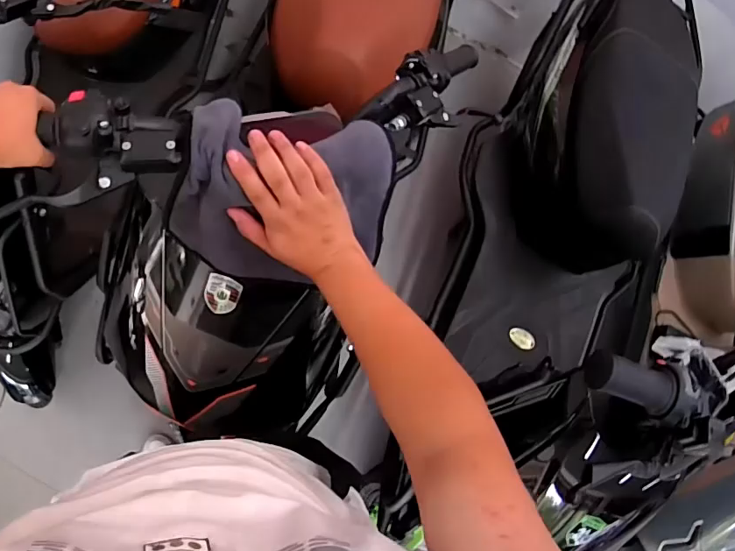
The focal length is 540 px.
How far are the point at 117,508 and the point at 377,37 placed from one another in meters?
0.953

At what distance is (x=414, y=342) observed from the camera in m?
0.481

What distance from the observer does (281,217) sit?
1.739ft

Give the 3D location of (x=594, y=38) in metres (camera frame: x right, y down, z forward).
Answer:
(0.571, -0.521, 1.093)

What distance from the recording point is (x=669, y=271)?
1.513 metres

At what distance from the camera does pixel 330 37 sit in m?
0.989

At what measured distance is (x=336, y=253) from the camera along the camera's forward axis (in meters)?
0.567

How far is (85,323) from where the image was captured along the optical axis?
53.34 inches

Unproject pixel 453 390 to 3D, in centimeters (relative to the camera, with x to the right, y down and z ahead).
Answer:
(7.5, 9.3, 44.2)

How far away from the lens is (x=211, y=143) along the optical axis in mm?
488

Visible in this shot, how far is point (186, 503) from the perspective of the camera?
13.50 inches

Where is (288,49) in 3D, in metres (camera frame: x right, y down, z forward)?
(-0.136, -0.455, 1.021)

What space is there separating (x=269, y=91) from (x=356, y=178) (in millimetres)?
895

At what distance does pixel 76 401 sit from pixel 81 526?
129.5cm

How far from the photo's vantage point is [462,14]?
6.181 feet
